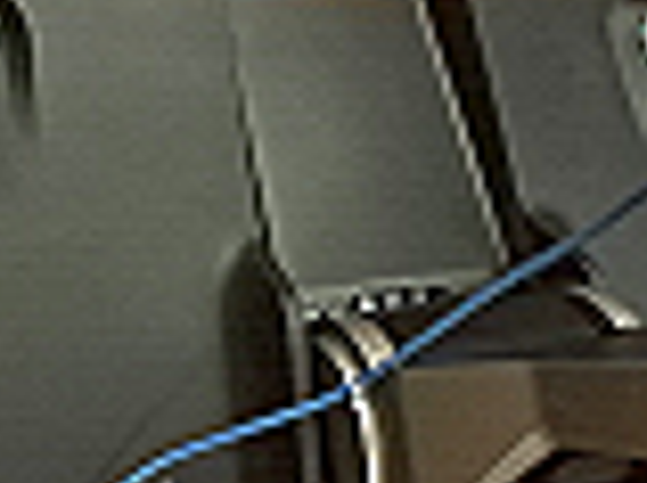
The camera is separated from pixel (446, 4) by 56.2 centimetres.
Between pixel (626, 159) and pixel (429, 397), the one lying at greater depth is pixel (626, 159).
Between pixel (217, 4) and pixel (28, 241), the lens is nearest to pixel (28, 241).
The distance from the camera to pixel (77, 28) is 42.2 centimetres.
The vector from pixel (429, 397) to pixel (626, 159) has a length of 33.2 centimetres.
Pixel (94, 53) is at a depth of 42.3 centimetres.
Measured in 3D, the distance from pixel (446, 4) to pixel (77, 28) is 28.1 centimetres.
